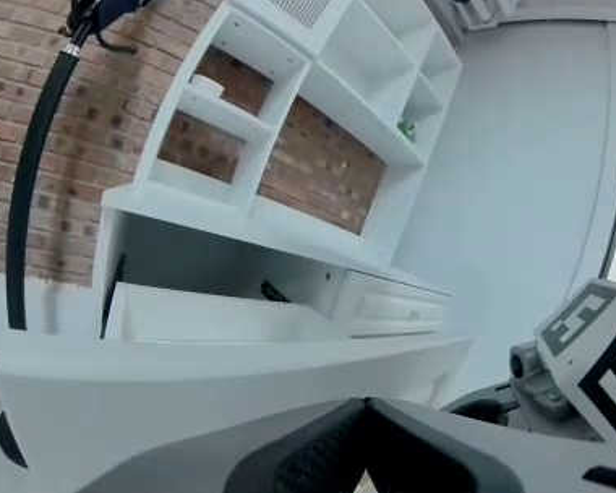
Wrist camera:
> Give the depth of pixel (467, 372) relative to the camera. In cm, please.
93.6 cm.
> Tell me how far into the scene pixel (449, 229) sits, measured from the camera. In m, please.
1.198 m.
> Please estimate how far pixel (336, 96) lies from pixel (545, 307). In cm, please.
123.8 cm.
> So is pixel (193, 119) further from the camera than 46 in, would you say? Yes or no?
No.
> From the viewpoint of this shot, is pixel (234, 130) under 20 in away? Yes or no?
No.
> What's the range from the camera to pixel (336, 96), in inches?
33.3 in.
